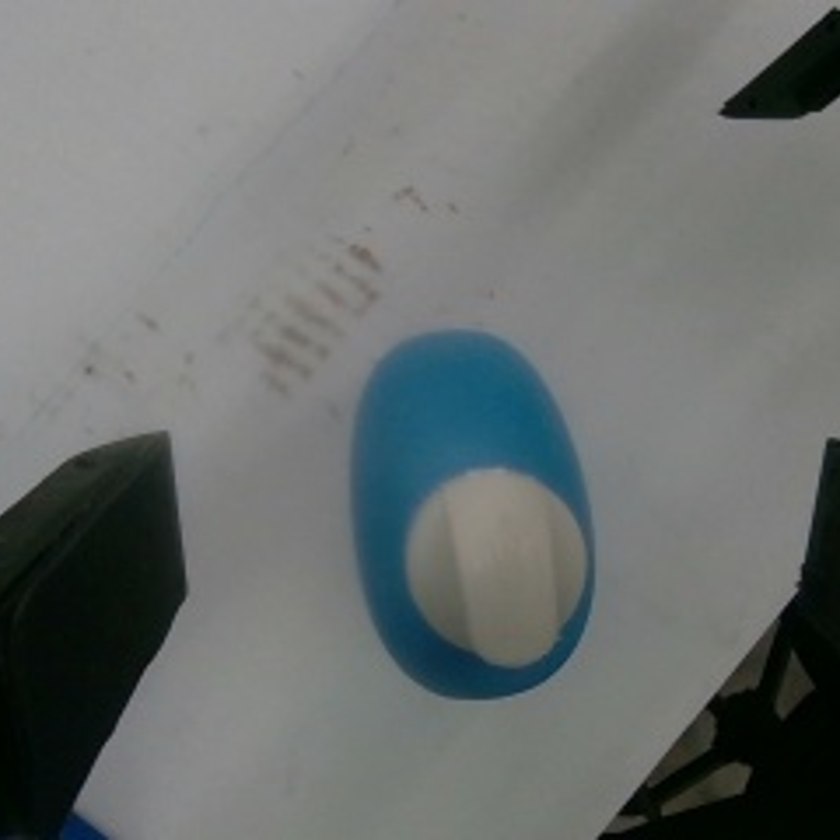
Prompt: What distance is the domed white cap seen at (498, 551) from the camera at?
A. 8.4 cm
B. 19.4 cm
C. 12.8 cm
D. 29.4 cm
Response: C. 12.8 cm

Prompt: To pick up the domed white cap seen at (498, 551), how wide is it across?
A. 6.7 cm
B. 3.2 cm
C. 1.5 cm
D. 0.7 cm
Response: B. 3.2 cm

